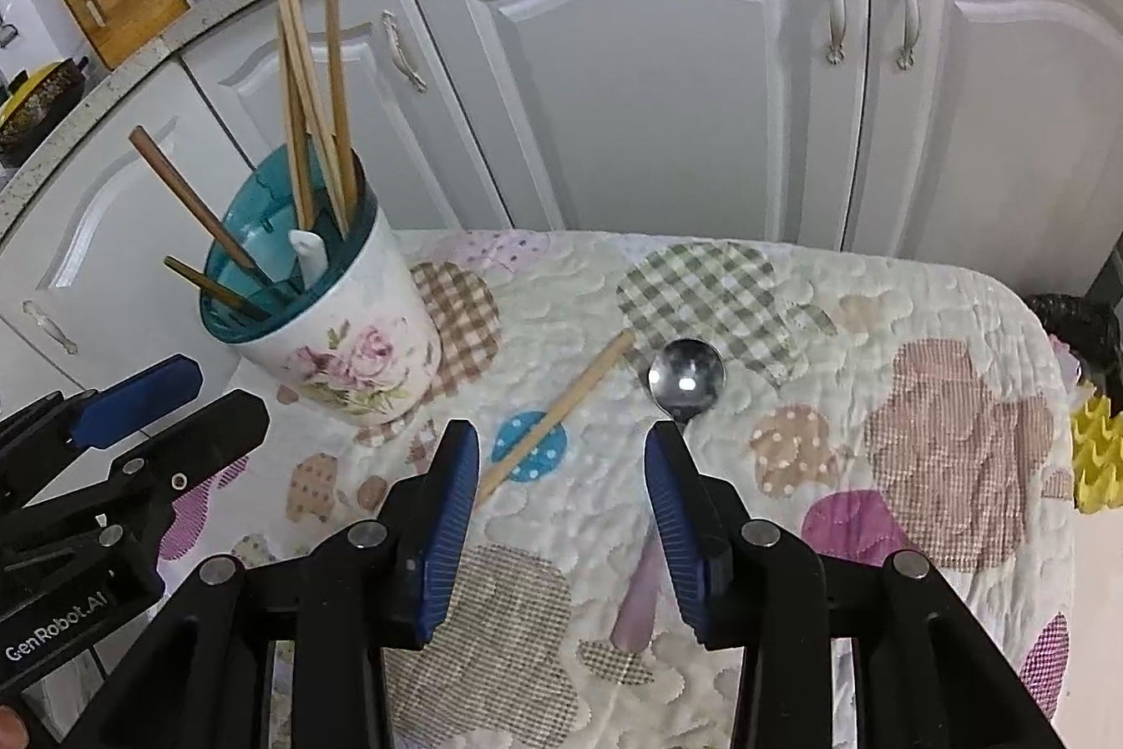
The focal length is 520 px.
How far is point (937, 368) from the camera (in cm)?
22.3
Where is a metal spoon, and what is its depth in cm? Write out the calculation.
Pixel: (685, 378)
Endpoints: (658, 406), (715, 348)
Span in the image = sqrt((715 - 658)^2 + (406 - 348)^2) = 81 px
Physical span ≈ 4.1 cm
Depth = focal length * physical span / span in the image = 520 * 4.1 / 81 = 26.3 cm
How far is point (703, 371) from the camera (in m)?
0.249
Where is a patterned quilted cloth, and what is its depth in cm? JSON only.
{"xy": [893, 405], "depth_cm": 22.2}
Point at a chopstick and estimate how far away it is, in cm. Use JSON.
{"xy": [620, 345], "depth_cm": 28.8}
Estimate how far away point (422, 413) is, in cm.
29.8
